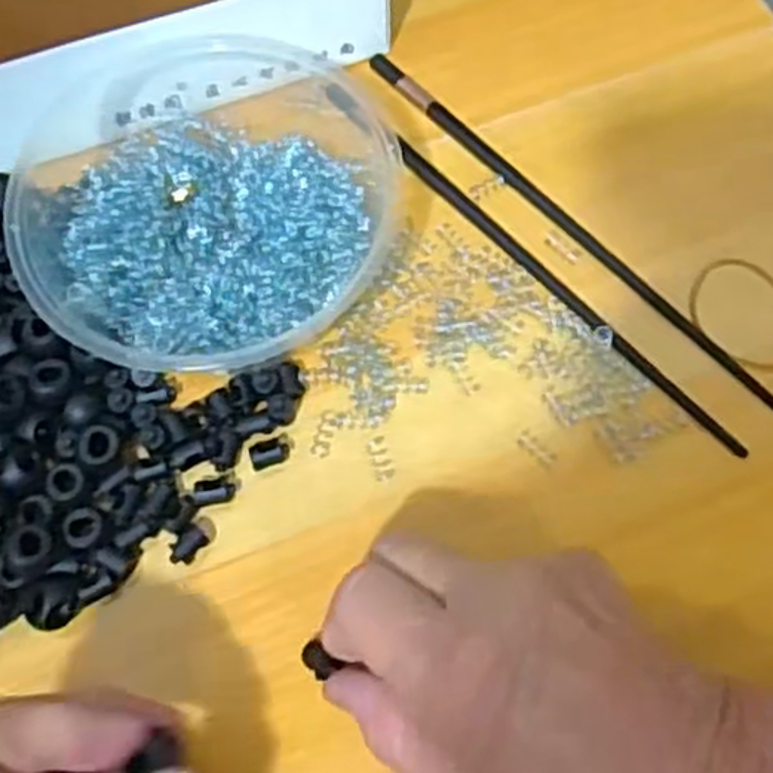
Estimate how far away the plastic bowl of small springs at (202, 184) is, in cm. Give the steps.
Edges: (2, 209), (401, 209)
Actual size ~ 16.3 cm
Apparent size = 401 - 2 = 399 px
Focal length ~ 980 px
Distance = focal length * actual size / apparent size = 980 * 16.3 / 399 = 40.0 cm
